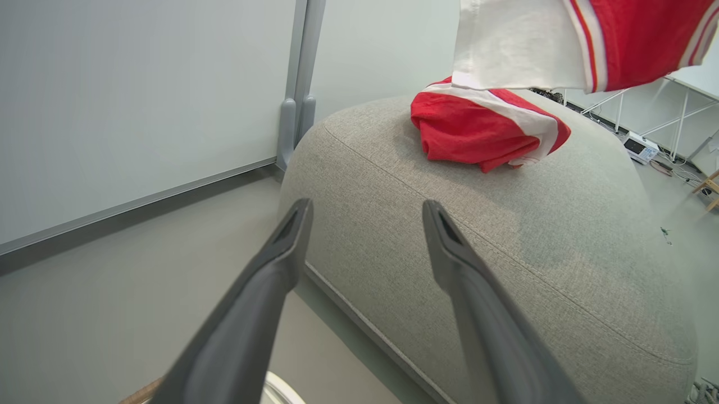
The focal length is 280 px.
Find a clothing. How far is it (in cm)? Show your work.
Pixel: (477, 132)
Edges: (411, 111), (560, 145)
Size in the image = √((560 − 411)² + (145 − 111)²) = 153 px
Real size ≈ 19.1 cm
Distance = focal length × real size / size in the image = 280 × 19.1 / 153 = 35.0 cm
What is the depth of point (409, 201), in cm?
32.3
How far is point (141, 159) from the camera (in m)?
0.461
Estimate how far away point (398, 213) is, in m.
0.324
